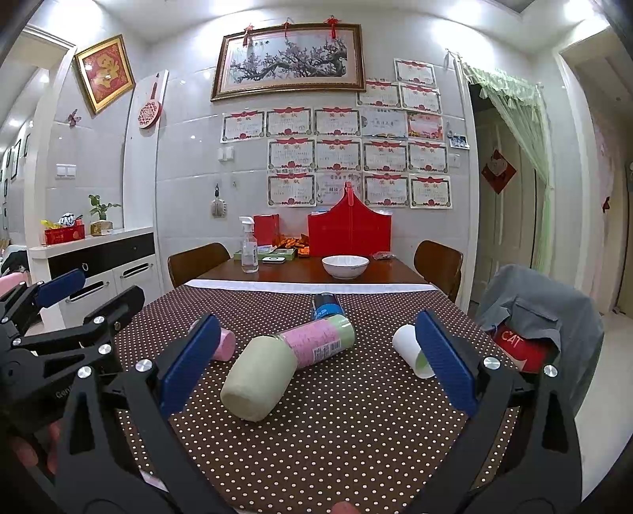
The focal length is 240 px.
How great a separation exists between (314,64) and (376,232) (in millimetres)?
1093

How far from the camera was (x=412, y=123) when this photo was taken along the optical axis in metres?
1.255

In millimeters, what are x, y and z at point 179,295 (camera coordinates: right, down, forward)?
(-413, 154, 636)

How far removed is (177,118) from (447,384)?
5.982 ft

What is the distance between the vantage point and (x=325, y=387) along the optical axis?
1.020ft

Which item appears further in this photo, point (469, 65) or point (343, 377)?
point (469, 65)

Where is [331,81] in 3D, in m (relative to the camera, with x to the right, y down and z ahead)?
(0.082, -0.971, 1.224)

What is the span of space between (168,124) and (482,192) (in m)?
2.742

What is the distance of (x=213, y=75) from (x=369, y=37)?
1074 millimetres

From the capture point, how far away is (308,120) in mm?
1283

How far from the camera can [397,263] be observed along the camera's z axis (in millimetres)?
1038

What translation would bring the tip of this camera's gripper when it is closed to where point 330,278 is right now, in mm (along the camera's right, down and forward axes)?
(41, 81, 713)

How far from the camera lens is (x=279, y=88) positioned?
4.073ft

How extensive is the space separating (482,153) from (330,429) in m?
2.557

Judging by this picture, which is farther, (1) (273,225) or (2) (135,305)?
(1) (273,225)

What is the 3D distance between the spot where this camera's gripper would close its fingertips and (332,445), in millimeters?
202

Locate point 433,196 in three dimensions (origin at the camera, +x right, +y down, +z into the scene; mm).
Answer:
(685, -286, 1317)

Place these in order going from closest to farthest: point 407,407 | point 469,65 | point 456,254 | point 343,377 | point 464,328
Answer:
point 407,407
point 343,377
point 464,328
point 456,254
point 469,65

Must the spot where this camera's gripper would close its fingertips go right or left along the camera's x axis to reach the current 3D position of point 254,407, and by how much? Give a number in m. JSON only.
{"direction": "left", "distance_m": 0.071}

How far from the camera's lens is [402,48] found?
1.162 m

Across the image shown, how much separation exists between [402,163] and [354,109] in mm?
426

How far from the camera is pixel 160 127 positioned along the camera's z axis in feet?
4.289

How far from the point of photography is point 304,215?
4.498 feet

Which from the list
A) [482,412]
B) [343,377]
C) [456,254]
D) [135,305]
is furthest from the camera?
[456,254]

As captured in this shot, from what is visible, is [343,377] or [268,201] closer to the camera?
[343,377]

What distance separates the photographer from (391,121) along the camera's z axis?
4.137 feet

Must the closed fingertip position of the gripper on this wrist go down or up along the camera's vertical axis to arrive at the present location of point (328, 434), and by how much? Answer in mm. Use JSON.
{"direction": "down", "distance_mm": 185}
